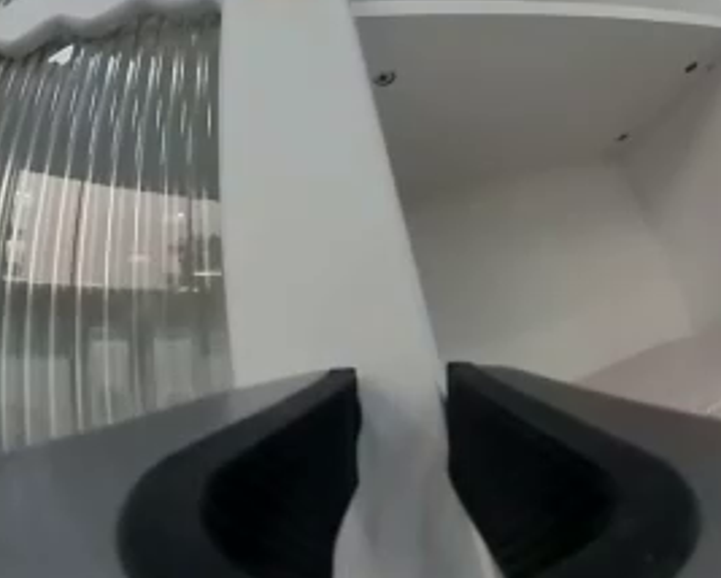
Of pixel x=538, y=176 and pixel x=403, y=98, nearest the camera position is pixel x=403, y=98.
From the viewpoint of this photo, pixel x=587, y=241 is 0.428 meters away.
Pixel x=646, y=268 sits 0.422 meters from the camera.
